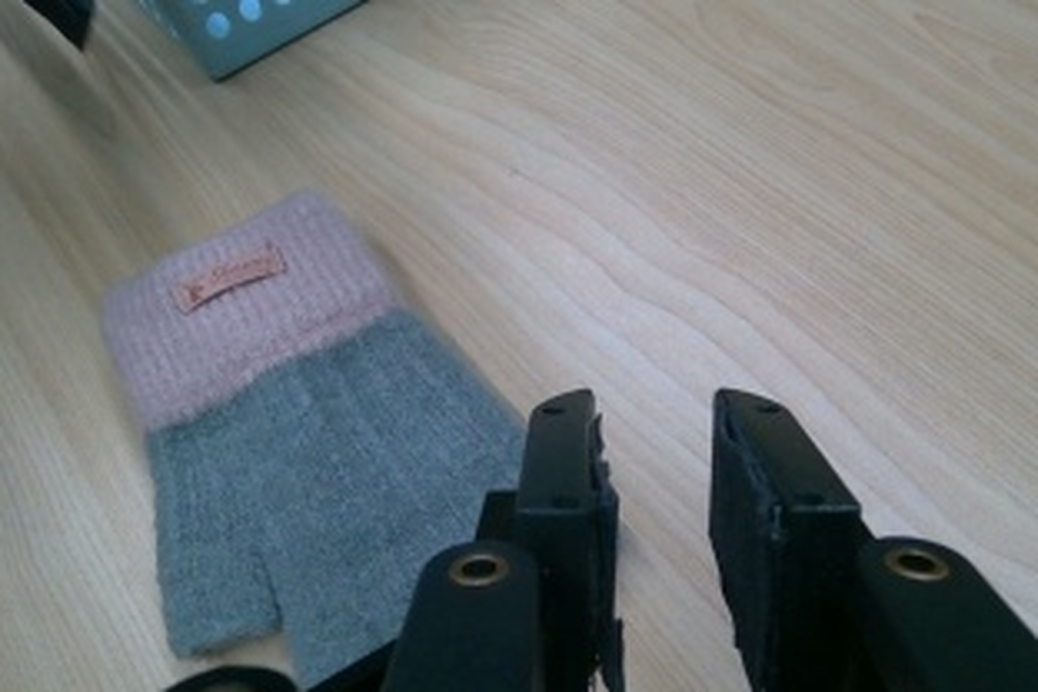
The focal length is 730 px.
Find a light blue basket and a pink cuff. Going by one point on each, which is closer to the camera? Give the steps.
Light blue basket: at (251, 38), depth ≈ 30.4 cm
Pink cuff: at (254, 297), depth ≈ 20.9 cm
Comparison: 20.9 < 30.4
Closer to the camera: pink cuff
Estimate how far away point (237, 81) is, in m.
0.31
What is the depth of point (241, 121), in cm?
29.9
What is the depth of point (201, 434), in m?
0.20
